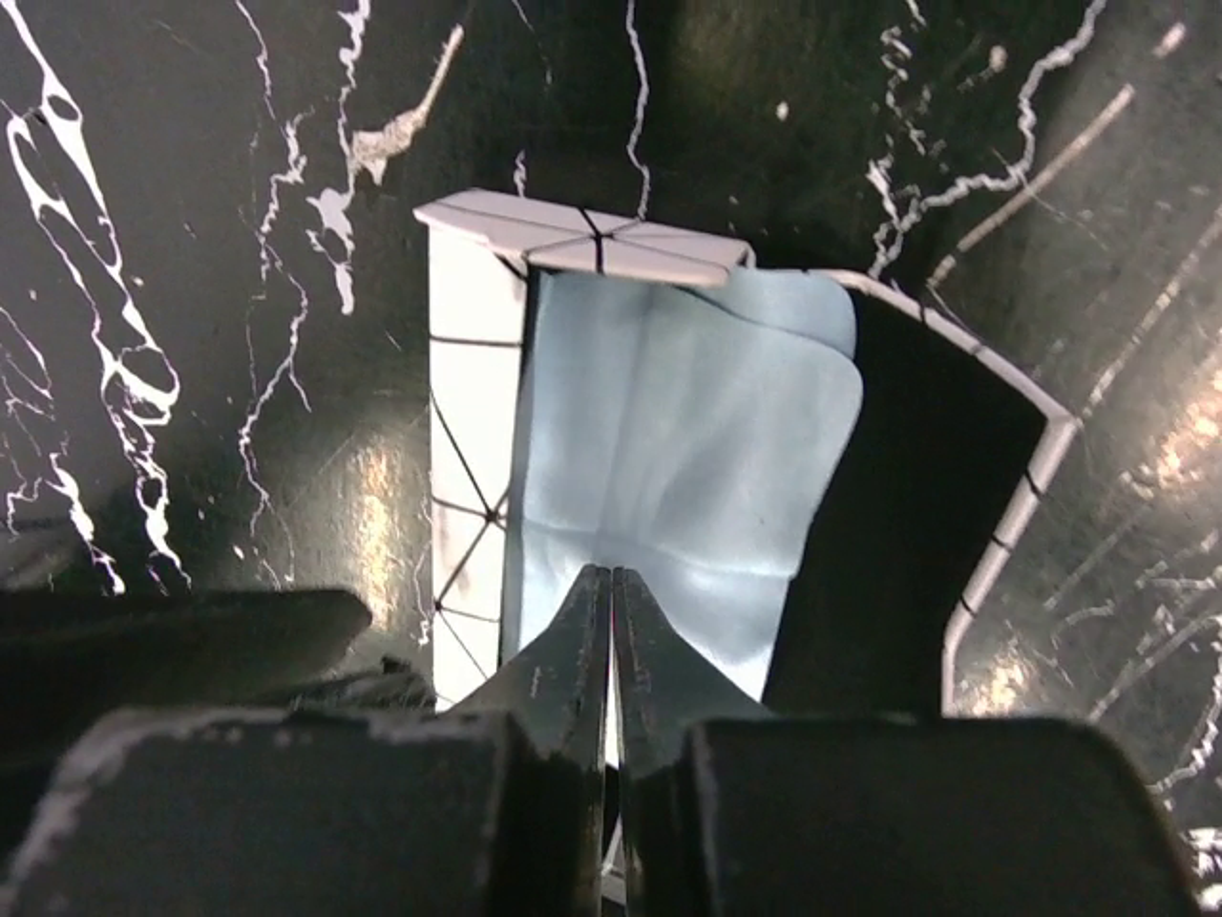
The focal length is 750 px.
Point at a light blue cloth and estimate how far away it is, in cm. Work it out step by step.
Pixel: (690, 415)
Edges: (517, 442), (824, 492)
Span in pixels = √((824 - 517)² + (492 - 442)²) = 311 px
Real span ≈ 5.8 cm
Depth = focal length × real span / span in pixels = 750 × 5.8 / 311 = 14.0 cm
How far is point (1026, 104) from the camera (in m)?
0.105
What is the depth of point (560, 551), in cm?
15.2
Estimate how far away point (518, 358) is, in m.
0.125
